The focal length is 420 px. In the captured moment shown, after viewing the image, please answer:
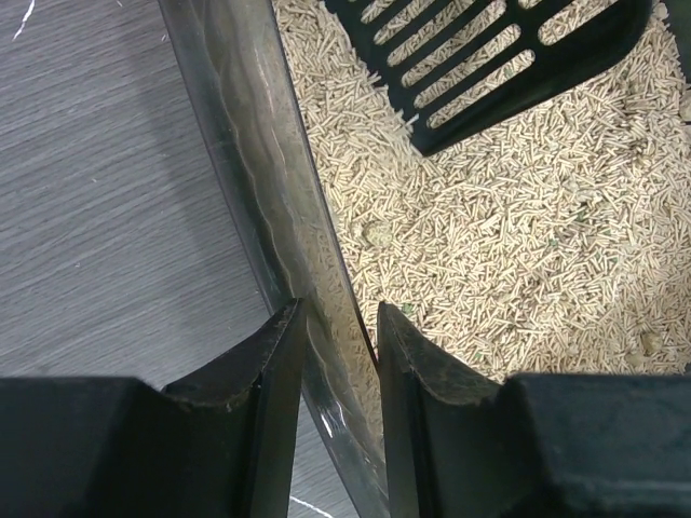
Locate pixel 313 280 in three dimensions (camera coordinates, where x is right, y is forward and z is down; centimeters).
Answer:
(-1.0, 13.7, 0.6)

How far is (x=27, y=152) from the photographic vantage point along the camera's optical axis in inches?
7.85

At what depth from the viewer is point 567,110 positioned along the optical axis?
22.4 centimetres

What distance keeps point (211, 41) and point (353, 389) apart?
0.117 m

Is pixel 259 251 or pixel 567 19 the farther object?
pixel 567 19

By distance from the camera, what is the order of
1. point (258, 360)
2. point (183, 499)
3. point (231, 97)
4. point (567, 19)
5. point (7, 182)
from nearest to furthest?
1. point (183, 499)
2. point (258, 360)
3. point (231, 97)
4. point (7, 182)
5. point (567, 19)

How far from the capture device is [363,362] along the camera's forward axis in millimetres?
141

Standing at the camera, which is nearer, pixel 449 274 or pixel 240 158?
pixel 240 158

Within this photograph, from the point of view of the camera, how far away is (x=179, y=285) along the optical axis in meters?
0.214

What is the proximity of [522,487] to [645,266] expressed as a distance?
0.253m

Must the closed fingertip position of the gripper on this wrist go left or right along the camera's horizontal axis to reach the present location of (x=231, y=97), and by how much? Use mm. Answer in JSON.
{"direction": "left", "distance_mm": 32}

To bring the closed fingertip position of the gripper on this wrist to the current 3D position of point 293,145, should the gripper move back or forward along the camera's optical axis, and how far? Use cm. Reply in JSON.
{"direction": "back", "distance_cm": 2.5}

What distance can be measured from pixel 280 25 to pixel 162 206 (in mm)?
104

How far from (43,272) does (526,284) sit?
245 millimetres

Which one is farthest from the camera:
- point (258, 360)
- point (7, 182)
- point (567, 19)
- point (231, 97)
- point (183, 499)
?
point (567, 19)

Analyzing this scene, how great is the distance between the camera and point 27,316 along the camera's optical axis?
205 mm

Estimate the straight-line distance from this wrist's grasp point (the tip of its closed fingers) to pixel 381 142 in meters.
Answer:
0.096

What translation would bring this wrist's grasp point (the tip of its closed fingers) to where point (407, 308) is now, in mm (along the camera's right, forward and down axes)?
(34, 66, 7)

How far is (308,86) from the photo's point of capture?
0.653ft

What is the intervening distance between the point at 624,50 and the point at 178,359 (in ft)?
0.739

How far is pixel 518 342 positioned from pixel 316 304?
137 mm

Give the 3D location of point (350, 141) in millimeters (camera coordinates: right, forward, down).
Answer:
(2, 204, -58)

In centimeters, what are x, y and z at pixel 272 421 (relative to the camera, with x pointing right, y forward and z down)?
(-1.4, 8.2, 3.1)

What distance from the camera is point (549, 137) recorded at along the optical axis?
0.731 ft

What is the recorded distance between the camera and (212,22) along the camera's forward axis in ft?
0.389

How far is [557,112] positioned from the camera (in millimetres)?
223

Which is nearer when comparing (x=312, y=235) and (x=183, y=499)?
(x=183, y=499)
